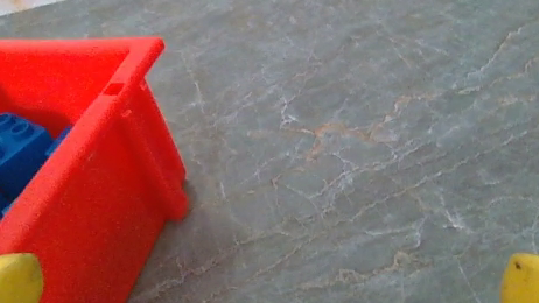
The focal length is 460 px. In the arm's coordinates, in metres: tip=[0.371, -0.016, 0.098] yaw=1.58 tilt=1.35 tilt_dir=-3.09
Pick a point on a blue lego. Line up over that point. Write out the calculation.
Blue lego: pixel (11, 149)
Spot straight below the gripper: below the image
Gap right in the image ~ -0.128 m
Gap up in the image ~ 0.098 m
Image right, in the arm's axes = (cos(yaw), sin(yaw)) = (cos(1.58), sin(1.58)) = (-0.009, 1.000)
Image up, in the arm's axes = (-sin(yaw), cos(yaw)) = (-1.000, -0.009)
Move = gap right * image right + gap up * image up = -0.128 * (-0.009, 1.000) + 0.098 * (-1.000, -0.009) = (-0.097, -0.129) m
Target = tip + move = (0.371, -0.016) + (-0.097, -0.129) = (0.274, -0.145) m
Distance to move = sqrt((-0.097)**2 + (-0.129)**2) = 0.161 m
Lined up before moving (within 0.02 m)? 0.161 >= 0.02, so no
